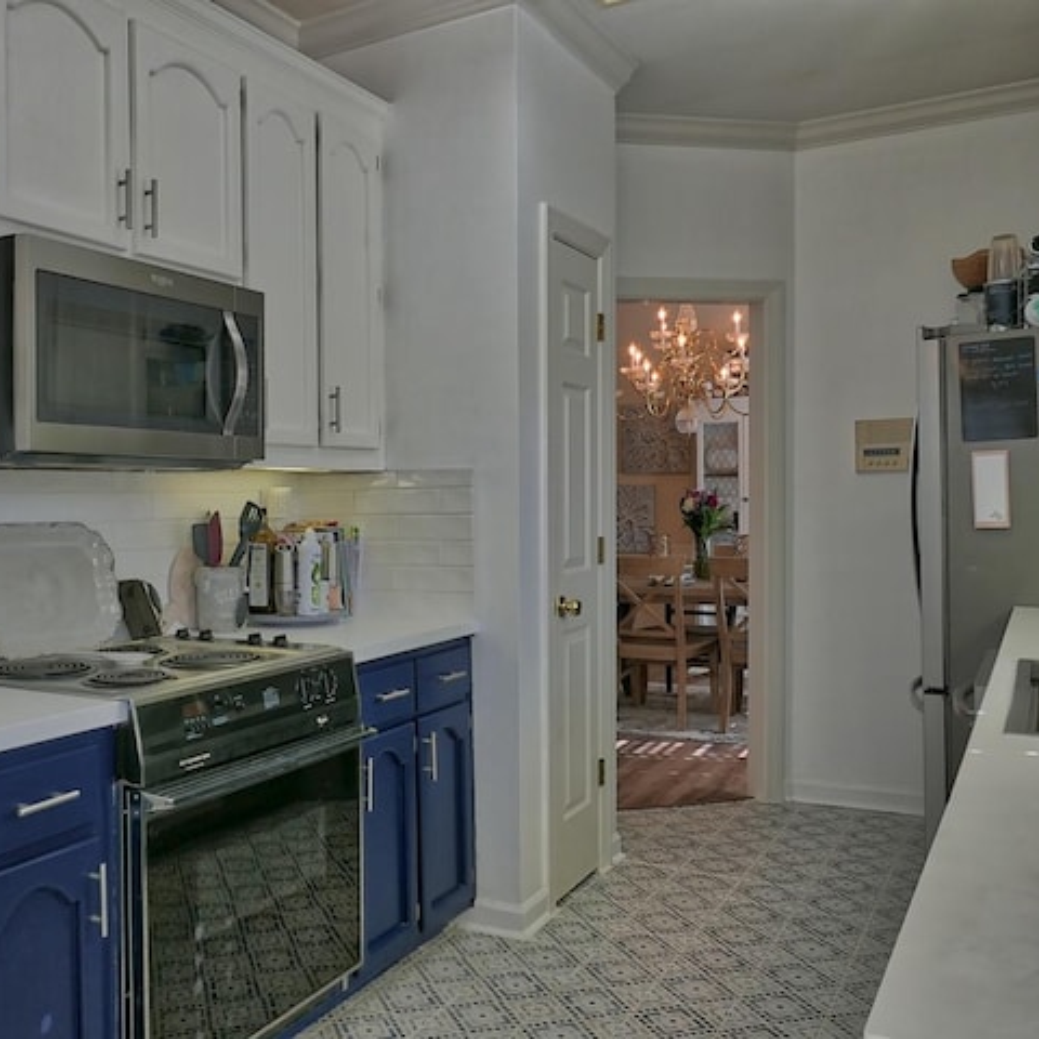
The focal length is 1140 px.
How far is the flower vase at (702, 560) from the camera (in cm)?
648.0
